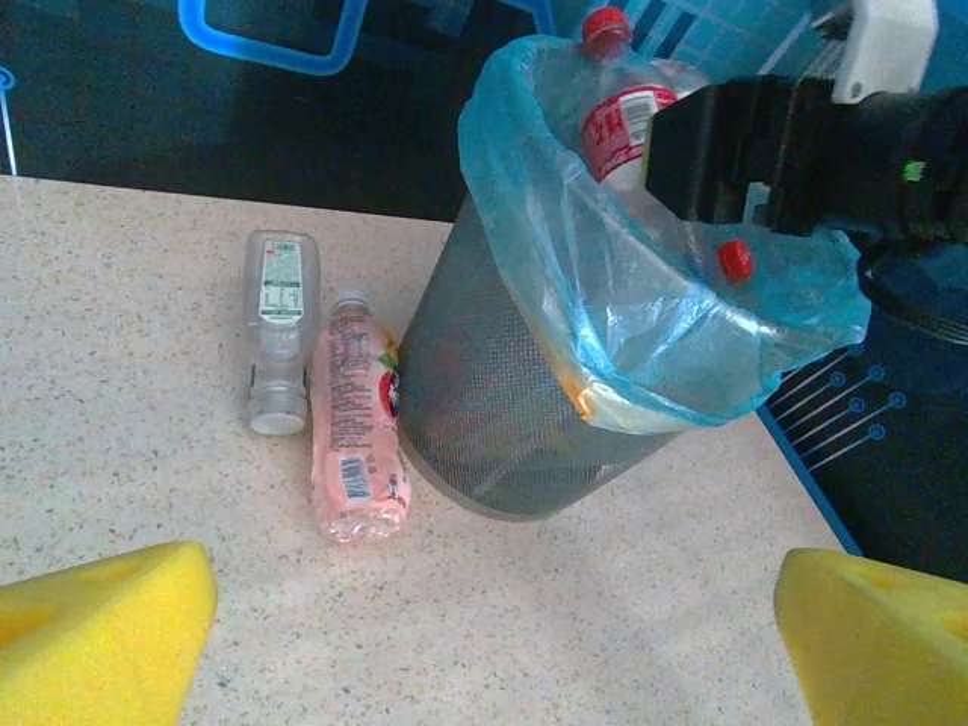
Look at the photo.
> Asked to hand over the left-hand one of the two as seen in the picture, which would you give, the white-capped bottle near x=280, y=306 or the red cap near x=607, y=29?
the white-capped bottle
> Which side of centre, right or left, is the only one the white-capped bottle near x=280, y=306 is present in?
left
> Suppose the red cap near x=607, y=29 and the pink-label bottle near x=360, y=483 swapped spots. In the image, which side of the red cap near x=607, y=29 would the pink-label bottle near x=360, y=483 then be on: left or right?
right
